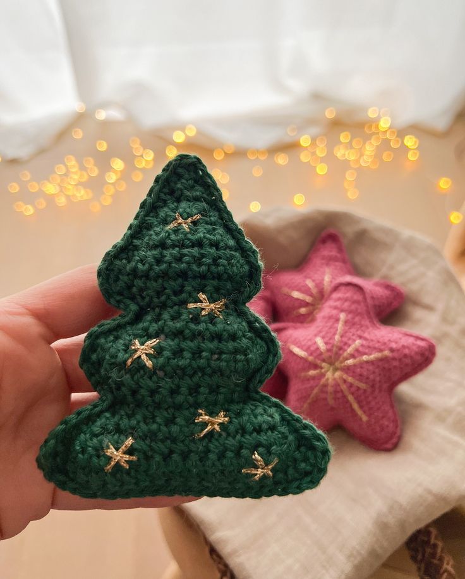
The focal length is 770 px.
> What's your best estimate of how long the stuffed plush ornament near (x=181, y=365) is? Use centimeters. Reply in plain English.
Lengthwise, the stuffed plush ornament near (x=181, y=365) comes in at around 11.8 centimetres.
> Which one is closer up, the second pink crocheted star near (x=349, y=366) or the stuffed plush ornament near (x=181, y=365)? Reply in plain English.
Measured from the camera, the closer of the second pink crocheted star near (x=349, y=366) and the stuffed plush ornament near (x=181, y=365) is the stuffed plush ornament.
